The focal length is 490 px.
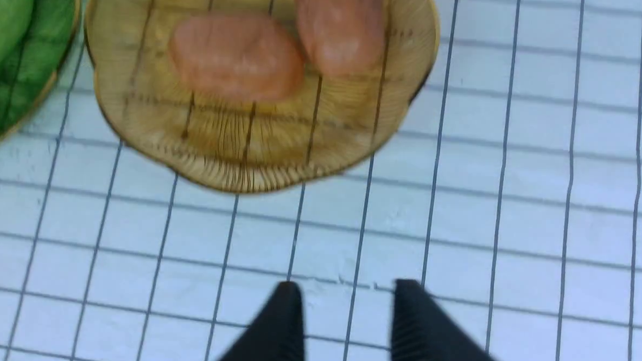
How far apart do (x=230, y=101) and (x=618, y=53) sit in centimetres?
29.9

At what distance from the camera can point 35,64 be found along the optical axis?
400 millimetres

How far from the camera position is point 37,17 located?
16.10 inches

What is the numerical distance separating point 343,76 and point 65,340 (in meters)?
0.275

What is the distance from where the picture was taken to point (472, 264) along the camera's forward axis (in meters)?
0.351

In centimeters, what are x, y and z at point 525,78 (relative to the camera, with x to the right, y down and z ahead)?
(15.6, -7.8, 37.6)

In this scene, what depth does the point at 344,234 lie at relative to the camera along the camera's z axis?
361 millimetres

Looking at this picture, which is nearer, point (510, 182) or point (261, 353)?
point (261, 353)

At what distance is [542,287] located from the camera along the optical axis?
345 mm

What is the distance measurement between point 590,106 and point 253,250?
0.899 feet

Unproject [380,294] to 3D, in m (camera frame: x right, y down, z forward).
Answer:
(0.042, 0.082, 0.350)

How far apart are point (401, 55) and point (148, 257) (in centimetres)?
24.1

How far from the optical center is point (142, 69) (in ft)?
1.276

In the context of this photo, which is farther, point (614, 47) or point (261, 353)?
point (614, 47)

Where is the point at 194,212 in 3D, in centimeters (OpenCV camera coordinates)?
(-9.5, 2.4, 37.1)

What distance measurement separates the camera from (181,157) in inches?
14.23

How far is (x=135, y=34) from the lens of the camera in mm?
392

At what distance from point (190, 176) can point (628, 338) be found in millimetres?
321

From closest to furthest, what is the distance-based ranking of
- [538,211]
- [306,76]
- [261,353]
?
[261,353]
[538,211]
[306,76]

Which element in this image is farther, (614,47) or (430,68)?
(614,47)

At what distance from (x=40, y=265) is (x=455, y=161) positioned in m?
0.317

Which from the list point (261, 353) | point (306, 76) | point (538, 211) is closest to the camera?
point (261, 353)

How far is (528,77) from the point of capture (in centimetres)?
37.5
